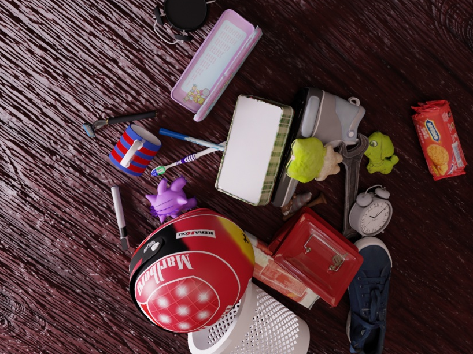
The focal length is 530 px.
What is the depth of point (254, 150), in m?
1.03
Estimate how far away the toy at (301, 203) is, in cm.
112.4
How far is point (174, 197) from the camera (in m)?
1.06
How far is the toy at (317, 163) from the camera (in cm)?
101.6
